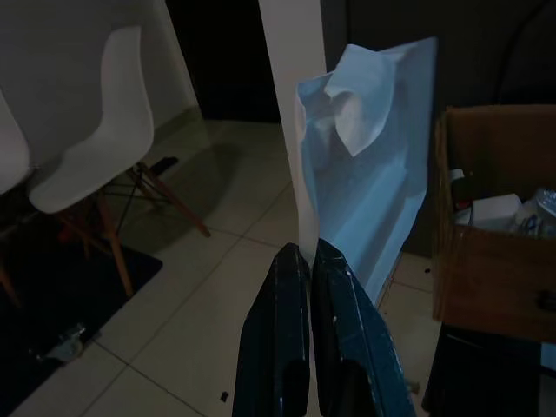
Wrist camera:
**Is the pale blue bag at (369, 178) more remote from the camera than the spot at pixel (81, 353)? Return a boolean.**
False

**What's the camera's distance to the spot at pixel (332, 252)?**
0.088 m

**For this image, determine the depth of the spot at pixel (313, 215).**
0.092 m

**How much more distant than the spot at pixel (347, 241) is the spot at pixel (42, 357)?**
0.925 m

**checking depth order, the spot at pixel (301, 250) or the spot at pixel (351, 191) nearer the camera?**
The spot at pixel (301, 250)

